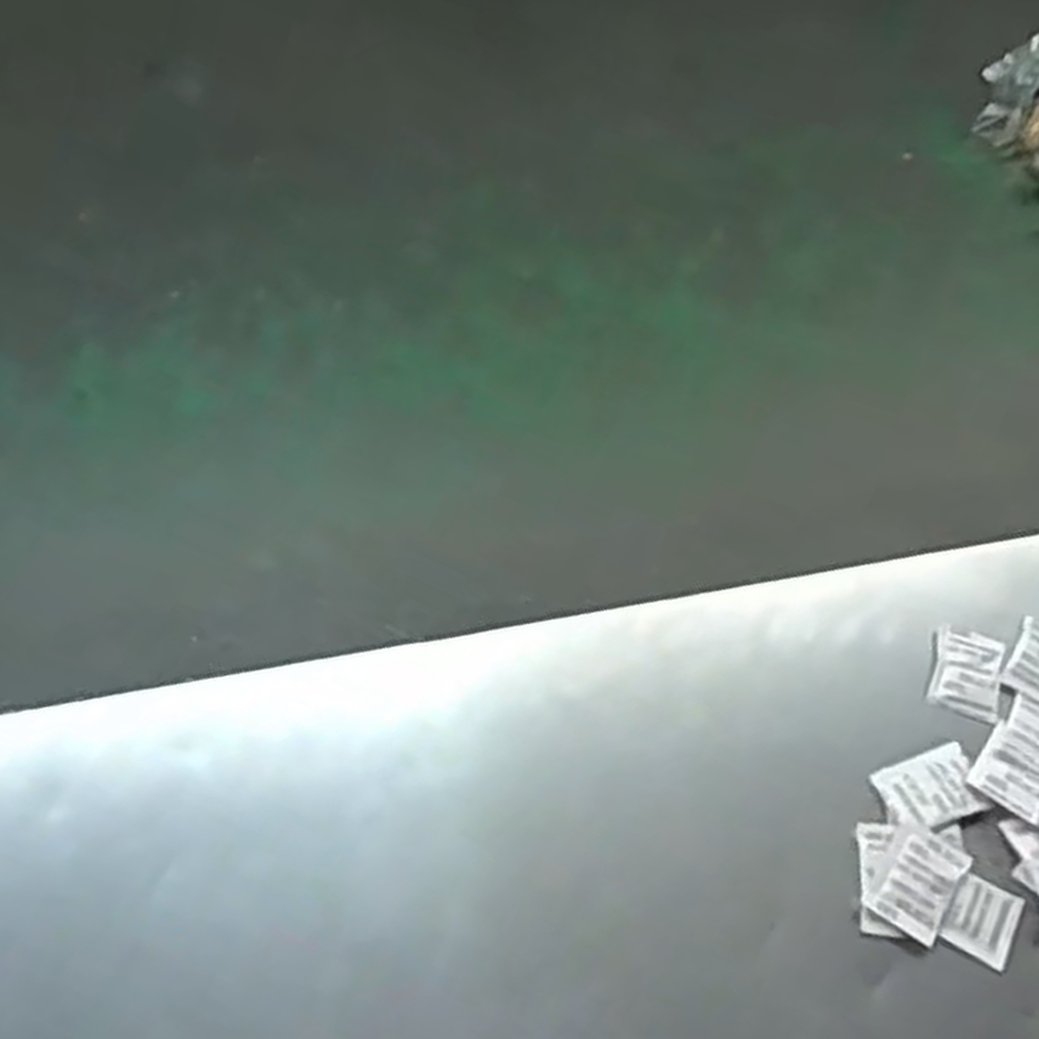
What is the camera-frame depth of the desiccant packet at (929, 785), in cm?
45.2
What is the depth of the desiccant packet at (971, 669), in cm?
48.0
